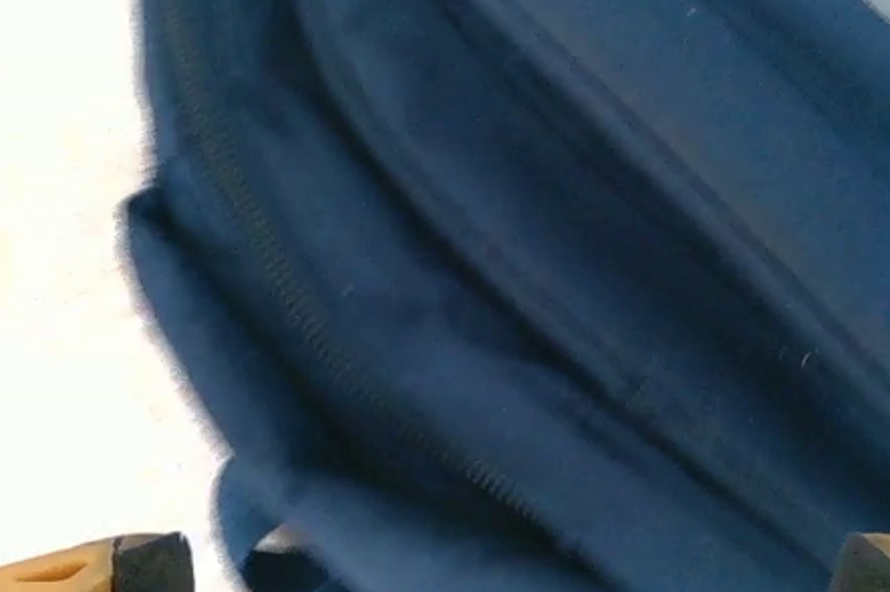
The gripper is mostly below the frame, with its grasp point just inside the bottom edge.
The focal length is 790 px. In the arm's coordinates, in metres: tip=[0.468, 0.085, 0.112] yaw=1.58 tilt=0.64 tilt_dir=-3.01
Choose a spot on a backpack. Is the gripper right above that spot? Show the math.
Backpack: at (572, 79)
Spot straight below the gripper: (542, 539)
Offset right in the image ≈ 0.008 m
Offset up in the image ≈ 0.073 m
Image right, in the arm's axes = (cos(yaw), sin(yaw)) = (cos(1.58), sin(1.58)) = (-0.009, 1.000)
Image up, in the arm's axes = (-sin(yaw), cos(yaw)) = (-1.000, -0.009)
Move = offset right × image right + offset up × image up = 0.008 × (-0.009, 1.000) + 0.073 × (-1.000, -0.009) = (-0.073, 0.007) m
Goal = tip + move = (0.468, 0.085) + (-0.073, 0.007) = (0.395, 0.092) m
Length of the move = √((-0.073)² + 0.007²) = 0.073 m
Lined up (within 0.02 m)? 0.073 ≥ 0.02, so no
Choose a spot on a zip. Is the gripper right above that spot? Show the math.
Zip: at (200, 119)
Spot straight below the gripper: (542, 539)
Offset right in the image ≈ -0.057 m
Offset up in the image ≈ 0.072 m
Image right, in the arm's axes = (cos(yaw), sin(yaw)) = (cos(1.58), sin(1.58)) = (-0.009, 1.000)
Image up, in the arm's axes = (-sin(yaw), cos(yaw)) = (-1.000, -0.009)
Move = offset right × image right + offset up × image up = -0.057 × (-0.009, 1.000) + 0.072 × (-1.000, -0.009) = (-0.071, -0.058) m
Goal = tip + move = (0.468, 0.085) + (-0.071, -0.058) = (0.397, 0.027) m
Length of the move = √((-0.071)² + (-0.058)²) = 0.092 m
Lined up (within 0.02 m)? 0.092 ≥ 0.02, so no
